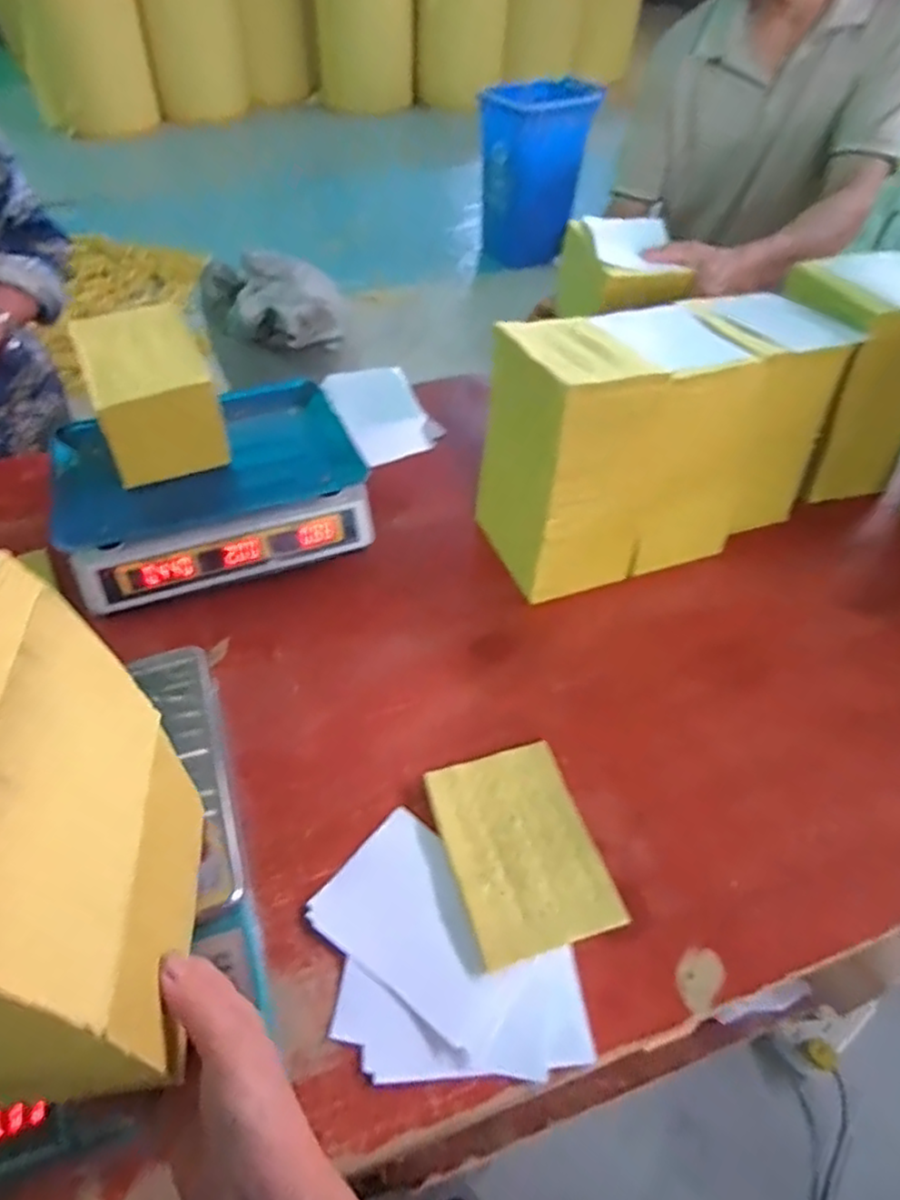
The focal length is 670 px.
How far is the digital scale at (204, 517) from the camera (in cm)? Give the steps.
Endpoints: (50, 544), (366, 464)
Real span ≈ 38.6 cm
Span in pixels = √((366 - 50)² + (544 - 464)²) = 326 px
Depth = focal length × real span / span in pixels = 670 × 38.6 / 326 = 79.3 cm
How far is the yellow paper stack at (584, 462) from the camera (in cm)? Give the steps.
Endpoints: (582, 319), (550, 600)
Real span ≈ 30.8 cm
Span in pixels = √((582 - 550)² + (600 - 319)²) = 283 px
Depth = focal length × real span / span in pixels = 670 × 30.8 / 283 = 72.9 cm
